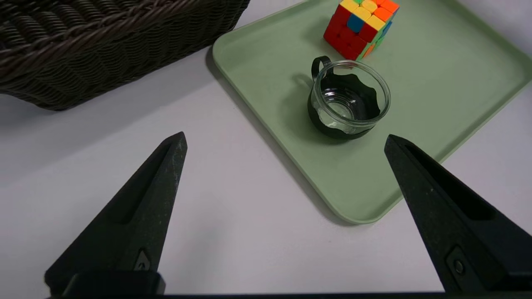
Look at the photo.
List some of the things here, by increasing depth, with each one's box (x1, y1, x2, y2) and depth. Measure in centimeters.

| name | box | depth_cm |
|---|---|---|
| dark brown wicker basket | [0, 0, 250, 110] | 18.4 |
| glass cup | [308, 56, 390, 140] | 29.7 |
| rubik's cube | [324, 0, 399, 60] | 30.5 |
| green tray | [213, 0, 532, 224] | 35.5 |

